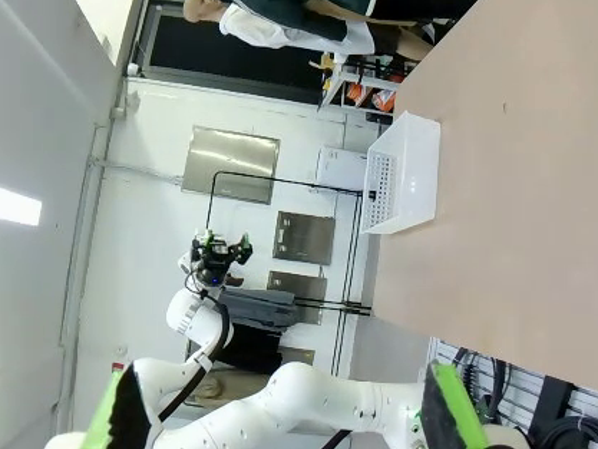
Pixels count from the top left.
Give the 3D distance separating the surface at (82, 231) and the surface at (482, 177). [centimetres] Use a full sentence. Taking depth into account, the surface at (82, 231) and the surface at (482, 177) are 354.9 centimetres apart.
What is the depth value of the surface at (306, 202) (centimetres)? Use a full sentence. The camera is separated from the surface at (306, 202) by 424.4 centimetres.
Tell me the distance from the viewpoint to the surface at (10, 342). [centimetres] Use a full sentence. In camera coordinates, the surface at (10, 342) has a depth of 271.7 centimetres.
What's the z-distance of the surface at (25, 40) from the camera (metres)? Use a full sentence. From where the picture was taken, the surface at (25, 40) is about 2.402 metres away.
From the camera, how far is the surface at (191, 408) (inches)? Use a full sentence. In this image, the depth of the surface at (191, 408) is roughly 151.5 inches.
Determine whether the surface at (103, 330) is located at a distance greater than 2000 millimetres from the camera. yes
